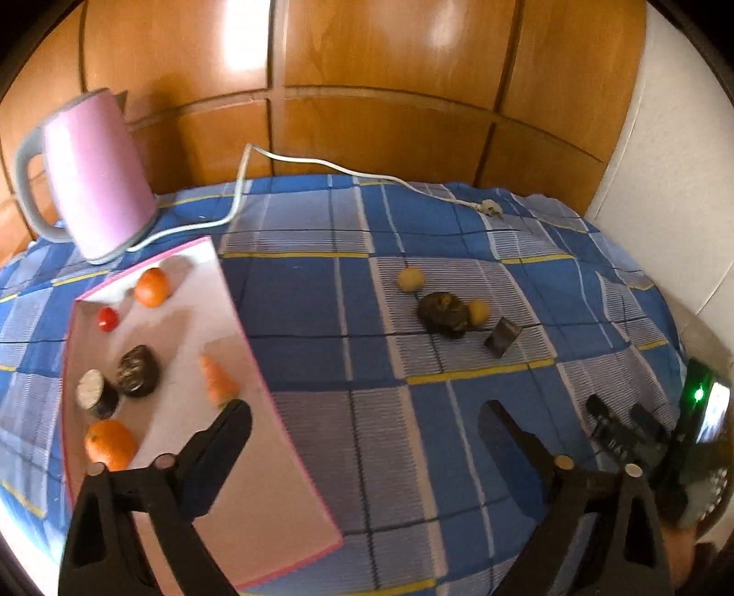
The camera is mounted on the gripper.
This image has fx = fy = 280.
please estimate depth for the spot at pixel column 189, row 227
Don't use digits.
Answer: Thirty-one centimetres
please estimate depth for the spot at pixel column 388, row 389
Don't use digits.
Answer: Twenty-one centimetres
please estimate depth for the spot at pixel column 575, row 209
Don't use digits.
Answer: Fifty-five centimetres
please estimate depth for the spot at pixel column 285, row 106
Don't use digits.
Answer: Thirty-four centimetres
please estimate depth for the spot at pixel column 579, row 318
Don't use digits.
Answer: Twenty-nine centimetres
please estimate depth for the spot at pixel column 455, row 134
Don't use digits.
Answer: Forty-one centimetres
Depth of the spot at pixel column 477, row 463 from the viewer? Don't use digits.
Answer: Seventeen centimetres
